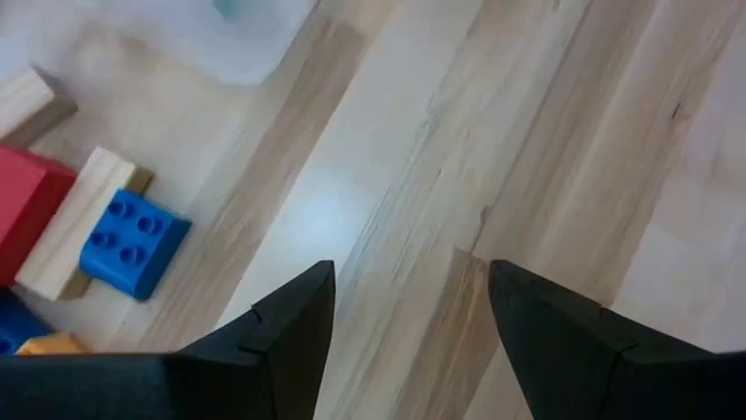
For a narrow frame that holds only half the photo, right or left, which half should go in so the blue studded block at (133, 243) is excluded?
Right
Would telling the robot to swing its gripper rightward in the camera frame send it away from it or toward it, with respect to the plain wooden bar?
Away from it
